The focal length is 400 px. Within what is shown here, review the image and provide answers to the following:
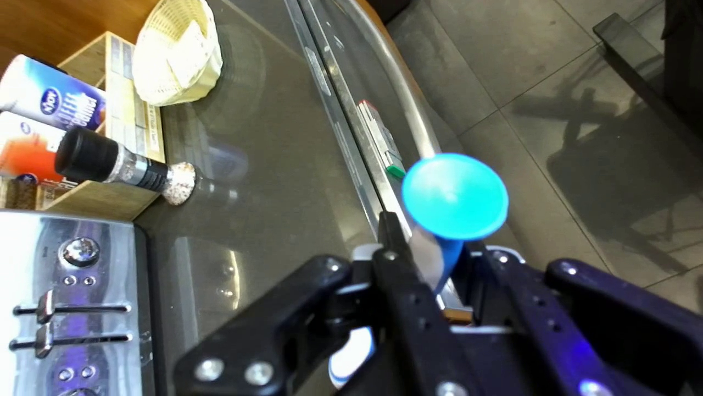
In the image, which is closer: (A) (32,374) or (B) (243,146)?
(A) (32,374)

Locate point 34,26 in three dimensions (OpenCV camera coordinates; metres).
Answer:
(-0.486, -0.263, 0.619)

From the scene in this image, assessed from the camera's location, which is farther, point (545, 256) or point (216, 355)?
point (545, 256)

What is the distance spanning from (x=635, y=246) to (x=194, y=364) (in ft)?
3.735

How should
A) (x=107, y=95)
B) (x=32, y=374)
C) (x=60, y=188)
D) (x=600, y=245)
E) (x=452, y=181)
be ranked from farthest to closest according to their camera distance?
(x=600, y=245) → (x=107, y=95) → (x=60, y=188) → (x=32, y=374) → (x=452, y=181)

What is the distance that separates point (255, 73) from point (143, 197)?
0.779ft

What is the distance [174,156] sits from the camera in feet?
1.924

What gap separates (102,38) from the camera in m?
0.653

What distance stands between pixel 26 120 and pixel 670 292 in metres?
1.227

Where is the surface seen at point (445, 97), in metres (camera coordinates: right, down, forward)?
(0.316, -0.340, 1.359)

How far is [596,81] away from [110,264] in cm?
121.3

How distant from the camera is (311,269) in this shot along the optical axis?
11.7cm

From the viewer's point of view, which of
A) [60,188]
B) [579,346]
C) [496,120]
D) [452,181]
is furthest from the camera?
[496,120]

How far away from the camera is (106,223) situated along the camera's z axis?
0.506m

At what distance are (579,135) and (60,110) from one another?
1.155 metres

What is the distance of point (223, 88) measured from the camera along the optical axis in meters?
0.556

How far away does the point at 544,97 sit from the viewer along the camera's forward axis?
1.178 m

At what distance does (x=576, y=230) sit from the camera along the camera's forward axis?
3.426ft

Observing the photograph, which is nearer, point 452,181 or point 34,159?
point 452,181

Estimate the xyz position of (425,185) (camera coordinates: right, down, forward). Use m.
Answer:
(0.026, -0.004, 0.140)

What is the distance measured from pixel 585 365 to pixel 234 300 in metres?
0.406

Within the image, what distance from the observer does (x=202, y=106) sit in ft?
1.891

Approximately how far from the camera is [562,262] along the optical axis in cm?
12.4
